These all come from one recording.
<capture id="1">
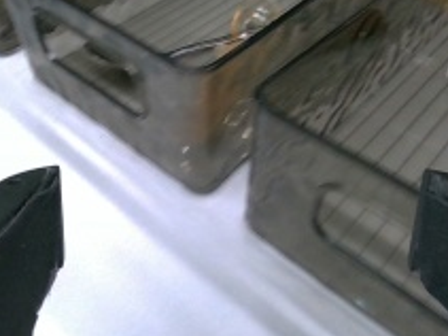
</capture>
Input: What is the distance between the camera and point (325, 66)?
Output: About 7.6 inches.
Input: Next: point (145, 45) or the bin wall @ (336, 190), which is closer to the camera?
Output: The bin wall @ (336, 190).
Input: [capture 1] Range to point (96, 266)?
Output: About 7.9 inches.
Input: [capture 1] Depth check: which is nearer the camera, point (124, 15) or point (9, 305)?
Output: Point (9, 305).
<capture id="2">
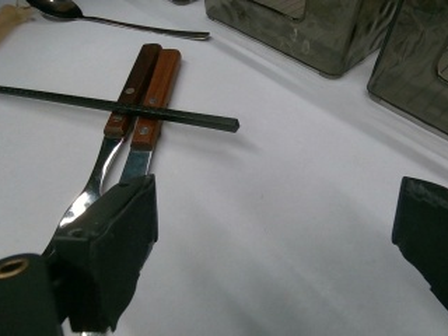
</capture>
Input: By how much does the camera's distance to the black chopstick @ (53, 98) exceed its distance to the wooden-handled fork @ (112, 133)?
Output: About 1.1 inches.
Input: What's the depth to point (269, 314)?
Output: About 4.9 inches.
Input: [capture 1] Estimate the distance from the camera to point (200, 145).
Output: About 8.0 inches.
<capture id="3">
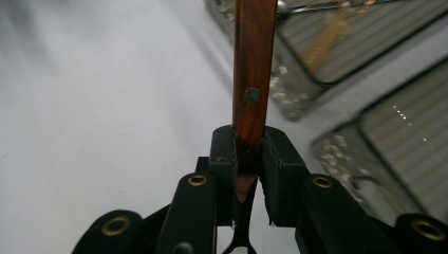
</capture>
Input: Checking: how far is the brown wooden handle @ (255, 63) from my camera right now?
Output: About 3.1 inches.
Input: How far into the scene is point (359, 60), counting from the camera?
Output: About 8.2 inches.
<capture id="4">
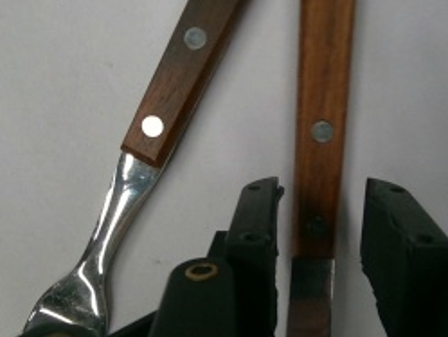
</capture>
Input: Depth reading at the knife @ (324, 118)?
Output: About 4.4 inches.
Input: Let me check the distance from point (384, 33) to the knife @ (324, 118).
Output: About 1.2 inches.
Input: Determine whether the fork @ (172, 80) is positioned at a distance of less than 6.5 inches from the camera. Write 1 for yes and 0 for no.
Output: 1
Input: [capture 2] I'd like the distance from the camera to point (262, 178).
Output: About 6.6 inches.
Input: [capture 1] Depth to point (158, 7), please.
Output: About 13.3 inches.
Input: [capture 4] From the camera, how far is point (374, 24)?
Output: About 4.4 inches.
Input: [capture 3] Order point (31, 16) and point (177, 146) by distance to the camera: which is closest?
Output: Point (177, 146).
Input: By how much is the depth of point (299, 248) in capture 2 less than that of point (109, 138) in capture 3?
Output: 2.5 inches.
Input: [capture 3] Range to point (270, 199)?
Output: About 3.1 inches.
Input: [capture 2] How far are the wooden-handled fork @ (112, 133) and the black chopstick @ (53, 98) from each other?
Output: About 2.5 inches.
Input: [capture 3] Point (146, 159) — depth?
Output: About 7.8 inches.
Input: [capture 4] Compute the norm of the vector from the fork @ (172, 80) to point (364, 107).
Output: About 2.2 inches.
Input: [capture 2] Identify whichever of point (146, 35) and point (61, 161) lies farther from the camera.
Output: Point (146, 35).
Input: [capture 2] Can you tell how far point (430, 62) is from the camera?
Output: About 6.3 inches.
